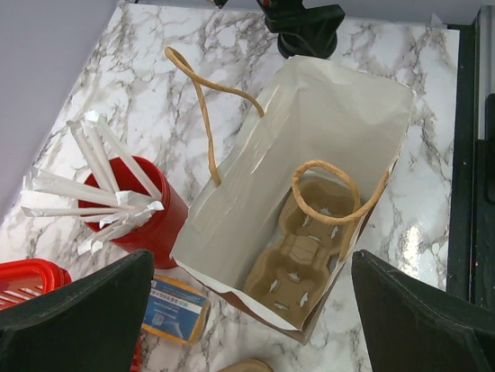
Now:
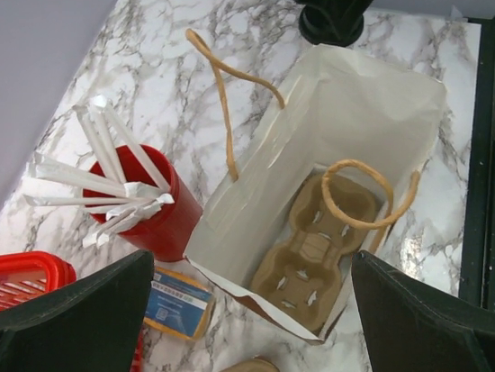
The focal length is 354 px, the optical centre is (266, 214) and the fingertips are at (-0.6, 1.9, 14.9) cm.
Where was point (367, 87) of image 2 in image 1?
[342, 94]
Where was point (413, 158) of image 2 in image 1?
[391, 159]
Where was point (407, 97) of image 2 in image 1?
[379, 102]
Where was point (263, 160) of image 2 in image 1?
[245, 166]
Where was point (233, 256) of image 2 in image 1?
[223, 258]
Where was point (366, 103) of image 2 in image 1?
[343, 109]
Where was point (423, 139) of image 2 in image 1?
[396, 140]
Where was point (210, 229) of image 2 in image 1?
[196, 231]
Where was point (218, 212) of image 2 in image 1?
[202, 215]
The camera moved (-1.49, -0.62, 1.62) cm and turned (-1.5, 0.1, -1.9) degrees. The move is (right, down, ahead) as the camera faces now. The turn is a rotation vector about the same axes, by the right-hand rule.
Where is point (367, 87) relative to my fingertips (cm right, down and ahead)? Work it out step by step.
Same point in image 1: (342, 94)
Lens distortion: small
With the camera's turn undone = (342, 94) rotated by (1.5, -0.1, 1.9) degrees = (346, 86)
Disparity in x = 346 - 367 = -21 px
Pixels from centre = 346 - 266 = 80 px
Depth = (focal length * move right - pixels from centre * move ahead) / disparity = (354 * (-1.49) - 80 * 1.62) / (-21) = (-527.46 - 129.6) / (-21) = -657.06 / (-21) = 31.3 cm
Right of the camera ≈ 9.1 cm
Down from the camera ≈ -11.3 cm
From the fingertips = (right, down, depth) - fingertips = (9.1, -11.3, 31.3) - (-0.6, 1.9, 14.9) = (9.7, -13.2, 16.4) cm
Between the fingers? no
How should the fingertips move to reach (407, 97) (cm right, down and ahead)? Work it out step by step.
Same point in image 1: (379, 102)
Lens distortion: small
With the camera's turn undone = (379, 102) rotated by (1.5, -0.1, 1.9) degrees = (383, 96)
Disparity in x = 383 - 407 = -24 px
Pixels from centre = 383 - 266 = 117 px
Depth = (focal length * move right - pixels from centre * move ahead) / disparity = (354 * (-1.49) - 117 * 1.62) / (-24) = (-527.46 - 189.54) / (-24) = -717 / (-24) = 29.9 cm
Right of the camera = (x - centre x) * depth / focal length = (407 - 266) * 29.9 / 354 = 11.9 cm
Down from the camera = (y - centre y) * depth / focal length = (97 - 214) * 29.9 / 354 = -9.9 cm
From the fingertips = (right, down, depth) - fingertips = (11.9, -9.9, 29.9) - (-0.6, 1.9, 14.9) = (12.5, -11.8, 15.0) cm
Between the fingers? no
